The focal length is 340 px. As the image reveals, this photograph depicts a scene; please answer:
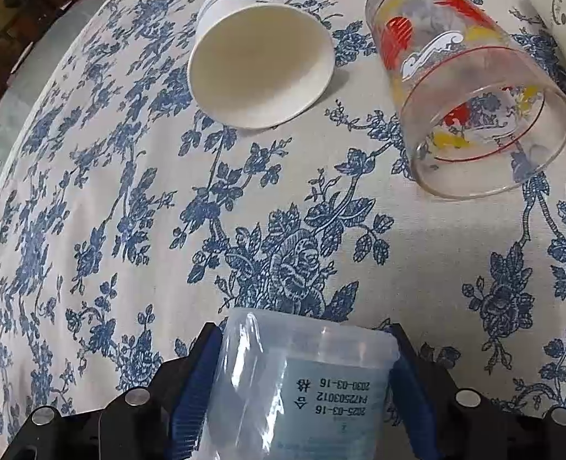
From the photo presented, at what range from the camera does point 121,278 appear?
181 millimetres

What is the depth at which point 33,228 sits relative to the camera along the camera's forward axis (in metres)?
0.245

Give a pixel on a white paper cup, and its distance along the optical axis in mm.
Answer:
[261, 64], 153 mm

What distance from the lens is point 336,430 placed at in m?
0.084

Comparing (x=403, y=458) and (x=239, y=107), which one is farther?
(x=239, y=107)

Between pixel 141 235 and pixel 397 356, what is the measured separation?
0.152 meters

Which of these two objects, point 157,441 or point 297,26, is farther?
point 297,26

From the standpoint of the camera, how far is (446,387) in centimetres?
7.5

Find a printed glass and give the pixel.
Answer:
(464, 102)

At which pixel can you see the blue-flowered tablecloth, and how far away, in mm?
(294, 251), 148 mm

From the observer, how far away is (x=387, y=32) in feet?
0.393

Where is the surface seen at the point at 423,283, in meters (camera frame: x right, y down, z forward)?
(0.055, 0.021, 0.124)

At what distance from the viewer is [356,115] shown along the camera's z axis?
0.164 metres

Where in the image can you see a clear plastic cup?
(299,438)

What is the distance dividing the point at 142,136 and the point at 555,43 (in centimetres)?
28.6

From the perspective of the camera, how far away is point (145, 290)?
0.562ft

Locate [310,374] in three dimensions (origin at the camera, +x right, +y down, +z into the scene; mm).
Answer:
(7, 39, 85)

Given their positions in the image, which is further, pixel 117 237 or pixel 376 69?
pixel 117 237

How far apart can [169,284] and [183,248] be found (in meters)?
0.020

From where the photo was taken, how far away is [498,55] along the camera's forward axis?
0.081 m

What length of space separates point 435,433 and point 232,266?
116 mm
